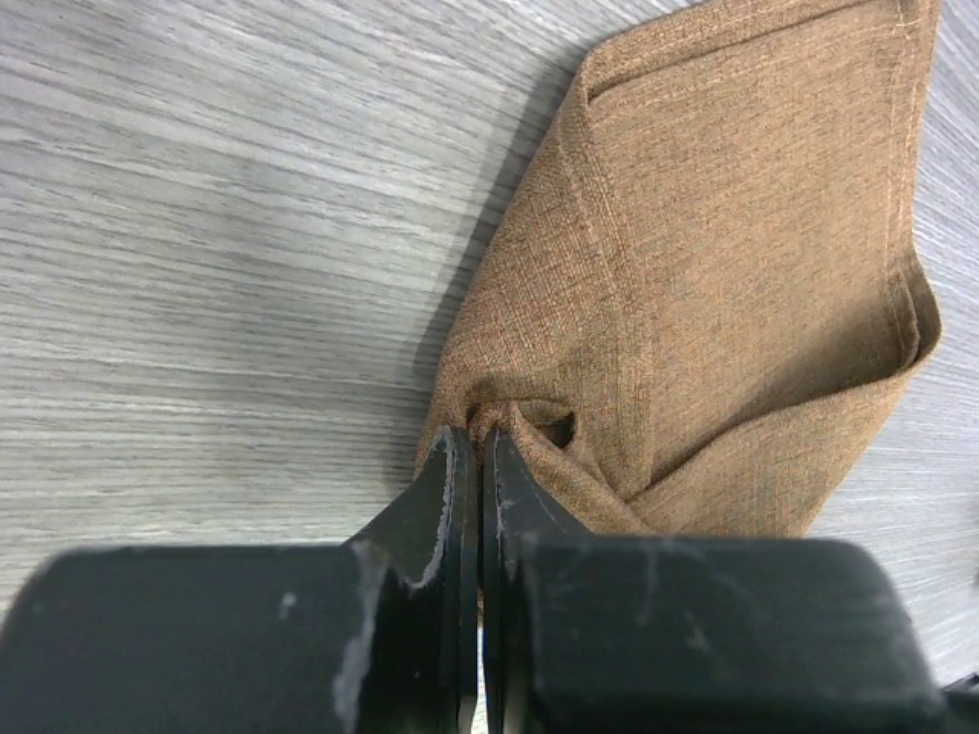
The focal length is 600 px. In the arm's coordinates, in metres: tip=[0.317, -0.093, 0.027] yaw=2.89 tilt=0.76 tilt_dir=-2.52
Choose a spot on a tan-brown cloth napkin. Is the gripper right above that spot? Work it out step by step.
Tan-brown cloth napkin: at (698, 320)
Going straight down, the gripper lands at: (448, 422)
Gap right in the image ≈ 0.094 m
Gap up in the image ≈ 0.018 m
Image right, in the arm's axes = (cos(yaw), sin(yaw)) = (cos(2.89), sin(2.89)) = (-0.969, 0.249)
Image up, in the arm's axes = (-sin(yaw), cos(yaw)) = (-0.249, -0.969)
Move = gap right × image right + gap up × image up = 0.094 × (-0.969, 0.249) + 0.018 × (-0.249, -0.969) = (-0.096, 0.006) m
New position = tip + move = (0.317, -0.093) + (-0.096, 0.006) = (0.221, -0.087) m
Distance to move = √((-0.096)² + 0.006²) = 0.096 m
Lined up (within 0.02 m)? 0.096 ≥ 0.02, so no
